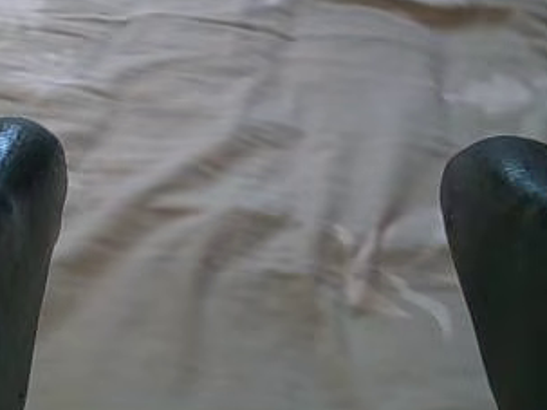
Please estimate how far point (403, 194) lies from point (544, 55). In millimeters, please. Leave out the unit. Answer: 277
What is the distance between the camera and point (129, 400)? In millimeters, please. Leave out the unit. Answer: 366
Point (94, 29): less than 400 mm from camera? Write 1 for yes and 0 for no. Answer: 0
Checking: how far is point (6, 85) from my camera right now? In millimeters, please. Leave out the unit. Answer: 514
